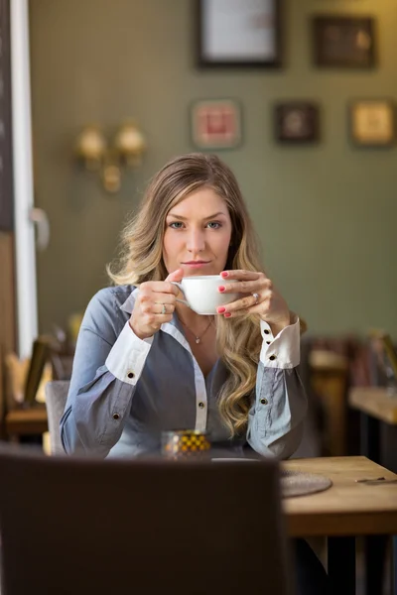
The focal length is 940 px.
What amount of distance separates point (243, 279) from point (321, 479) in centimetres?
41

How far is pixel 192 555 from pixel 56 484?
0.54 ft

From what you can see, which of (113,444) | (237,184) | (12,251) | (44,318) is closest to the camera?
(113,444)

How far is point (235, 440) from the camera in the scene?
2.06 meters

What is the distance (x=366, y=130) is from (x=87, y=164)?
2145 millimetres

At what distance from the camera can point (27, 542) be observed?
1.06m

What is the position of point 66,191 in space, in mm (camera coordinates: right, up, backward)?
(-971, 781, -6938)

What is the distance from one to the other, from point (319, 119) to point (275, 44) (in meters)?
0.66

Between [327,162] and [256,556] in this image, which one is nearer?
[256,556]

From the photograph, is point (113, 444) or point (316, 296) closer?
point (113, 444)

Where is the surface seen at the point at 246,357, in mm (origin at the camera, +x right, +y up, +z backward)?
(107, -134, -2090)

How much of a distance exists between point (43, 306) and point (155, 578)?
6019 mm

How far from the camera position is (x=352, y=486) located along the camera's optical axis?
1.54m

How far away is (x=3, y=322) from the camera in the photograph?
12.6 ft

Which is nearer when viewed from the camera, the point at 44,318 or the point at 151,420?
the point at 151,420

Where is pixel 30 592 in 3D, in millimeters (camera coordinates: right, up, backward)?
(-192, -337, -1073)

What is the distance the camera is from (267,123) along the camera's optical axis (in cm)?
715

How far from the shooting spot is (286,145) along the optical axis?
717cm

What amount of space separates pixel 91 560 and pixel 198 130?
626cm

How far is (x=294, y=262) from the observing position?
283 inches

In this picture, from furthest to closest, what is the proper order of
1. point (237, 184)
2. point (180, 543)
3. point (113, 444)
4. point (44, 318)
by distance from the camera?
1. point (44, 318)
2. point (237, 184)
3. point (113, 444)
4. point (180, 543)

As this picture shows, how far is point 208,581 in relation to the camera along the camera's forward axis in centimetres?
101

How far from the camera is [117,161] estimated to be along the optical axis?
6.98 metres
